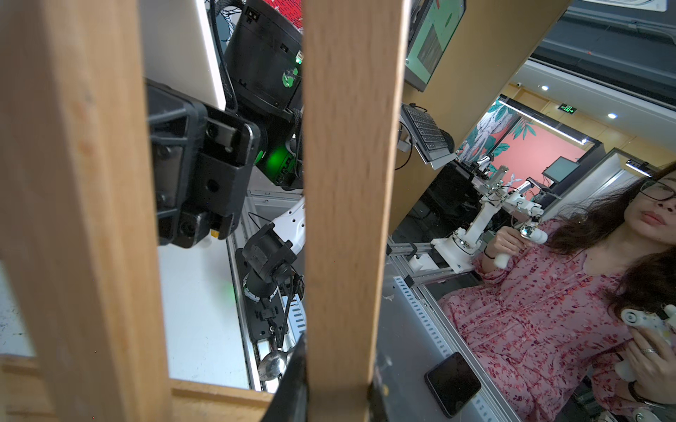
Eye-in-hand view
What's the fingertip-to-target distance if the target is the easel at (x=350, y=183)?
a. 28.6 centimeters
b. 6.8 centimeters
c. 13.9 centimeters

b

